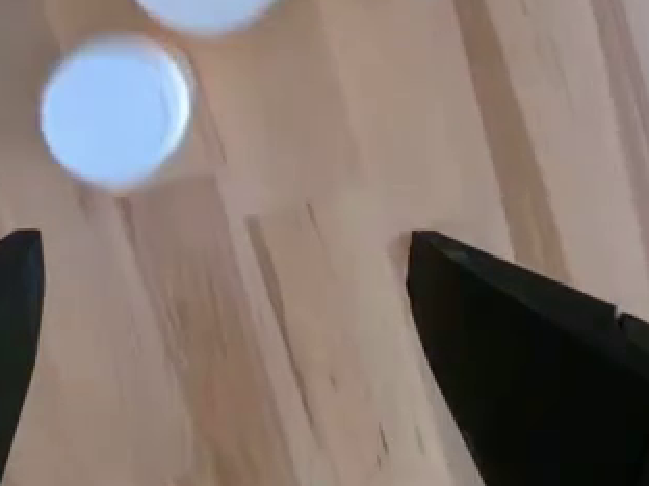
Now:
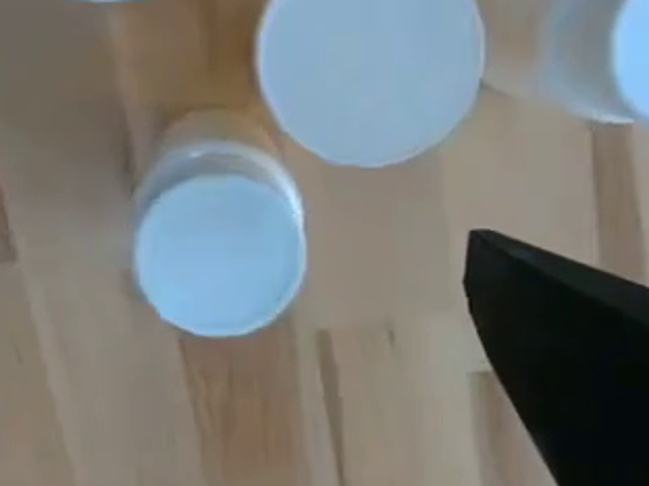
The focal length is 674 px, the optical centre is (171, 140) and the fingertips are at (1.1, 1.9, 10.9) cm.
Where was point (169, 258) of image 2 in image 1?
[73, 126]
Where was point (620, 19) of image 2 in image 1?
out of view
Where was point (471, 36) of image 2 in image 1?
out of view
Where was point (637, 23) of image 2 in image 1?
out of view
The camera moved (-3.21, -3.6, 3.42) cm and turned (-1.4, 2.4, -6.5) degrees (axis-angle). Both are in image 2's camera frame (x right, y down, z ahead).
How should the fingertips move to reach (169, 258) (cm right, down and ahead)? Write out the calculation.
Match in image 1: (73, 126)
Lens distortion: small
Without the rotation = (73, 126) rotated by (1.4, -2.4, 6.5) degrees = (47, 97)
Shift in y = 97 - 258 = -161 px
Pixels from centre = 97 - 140 = -43 px
Depth = (focal length * move down - pixels from centre * move ahead) / shift = (674 * (-3.6) - (-43) * 3.42) / (-161) = (-2426.4 - (-147.06)) / (-161) = -2279.34 / (-161) = 14.2 cm
Right of the camera = (x - centre x) * depth / focal length = (169 - 171) * 14.2 / 674 = 0.0 cm
Down from the camera = (y - centre y) * depth / focal length = (258 - 140) * 14.2 / 674 = 2.5 cm
Offset = (right, down, depth) - fingertips = (0.0, 2.5, 14.2) - (1.1, 1.9, 10.9) = (-1.1, 0.6, 3.3) cm
Would closing now pinch that exact spot? no
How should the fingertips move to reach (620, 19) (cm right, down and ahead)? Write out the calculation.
Match in image 1: out of view, so can't triangulate
Estimated depth: about 12.4 cm
Right of the camera: about 8.4 cm
Down from the camera: about -2.3 cm
Offset = (right, down, depth) - fingertips = (8.4, -2.3, 12.4) - (1.1, 1.9, 10.9) = (7.3, -4.2, 1.5) cm
Would closing now pinch that exact spot? no
